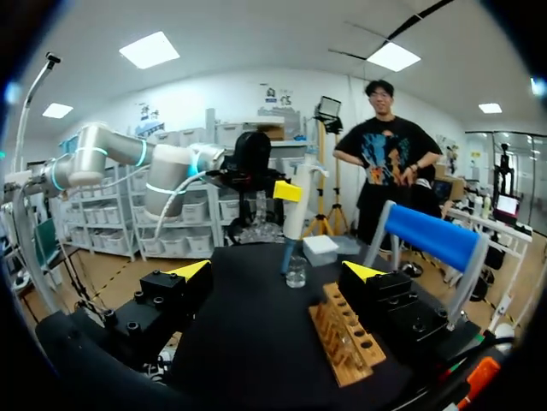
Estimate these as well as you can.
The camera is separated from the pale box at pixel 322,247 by 63.9 cm.
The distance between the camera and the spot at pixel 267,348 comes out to 28.9 cm.
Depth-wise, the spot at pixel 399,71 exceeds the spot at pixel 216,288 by 126.5 cm.
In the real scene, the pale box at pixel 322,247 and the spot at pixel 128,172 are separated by 232.8 cm, point to point.
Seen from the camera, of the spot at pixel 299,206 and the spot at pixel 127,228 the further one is the spot at pixel 127,228.
